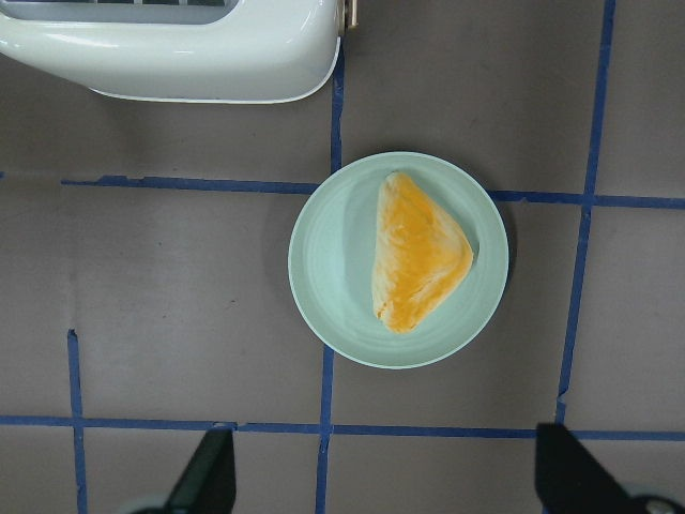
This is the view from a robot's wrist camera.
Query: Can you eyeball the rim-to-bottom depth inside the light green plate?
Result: roughly 2 cm
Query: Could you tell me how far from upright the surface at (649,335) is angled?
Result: roughly 90 degrees
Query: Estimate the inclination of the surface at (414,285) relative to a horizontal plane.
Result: roughly 19 degrees
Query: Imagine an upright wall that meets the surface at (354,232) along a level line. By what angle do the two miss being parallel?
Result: roughly 89 degrees
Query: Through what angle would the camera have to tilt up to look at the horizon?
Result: roughly 80 degrees
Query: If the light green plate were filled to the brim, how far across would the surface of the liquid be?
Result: roughly 19 cm
